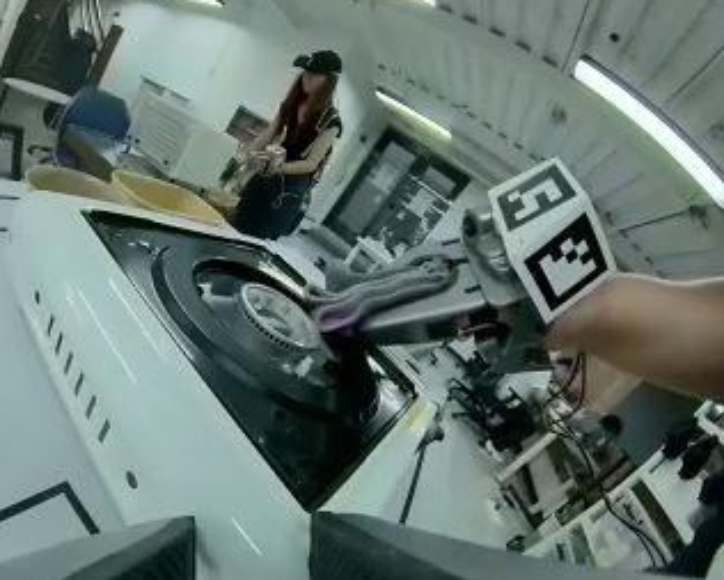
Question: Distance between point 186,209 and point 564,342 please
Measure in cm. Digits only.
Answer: 54.2

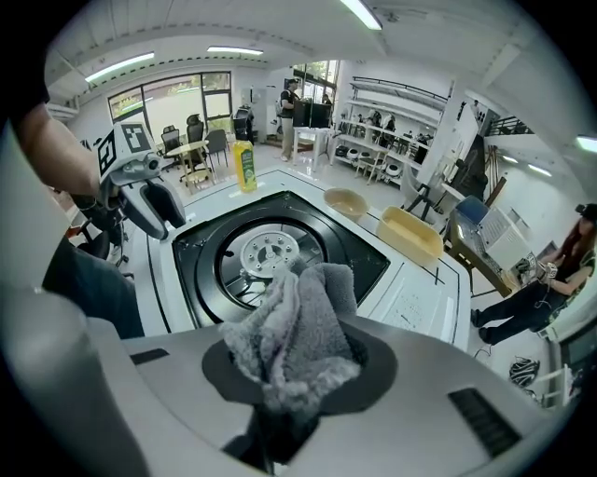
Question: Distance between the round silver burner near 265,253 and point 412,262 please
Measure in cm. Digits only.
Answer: 32.5

